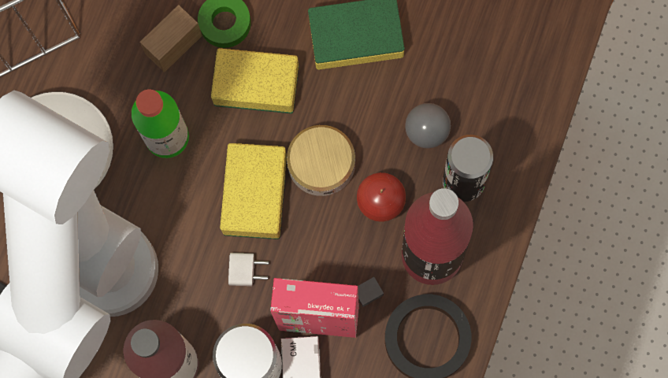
[request] For this image, determine the depth of the can near column 321, row 160.
[reply] about 6.0 feet
[request] What is the depth separation between the box near column 315, row 307 and the point at column 609, row 145, the farther of the two?
[reply] about 3.0 feet
[request] Straight-line distance, the can near column 321, row 160 to the box near column 315, row 307?
[reply] about 0.8 feet
[request] I want the one farther from the camera, the point at column 667, row 217 or the block near column 171, row 38.
[reply] the point at column 667, row 217
[request] What distance separates the charger near column 243, row 269 from the camera?
[reply] about 5.9 feet
